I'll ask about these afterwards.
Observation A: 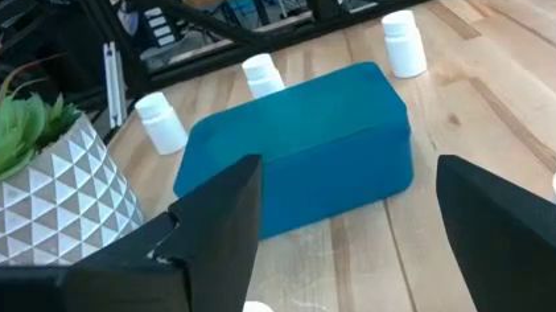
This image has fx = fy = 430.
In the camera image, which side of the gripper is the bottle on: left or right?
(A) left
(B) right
(A) left
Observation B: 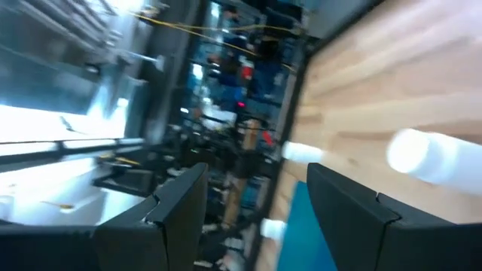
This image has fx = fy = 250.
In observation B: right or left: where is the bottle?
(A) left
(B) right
(B) right
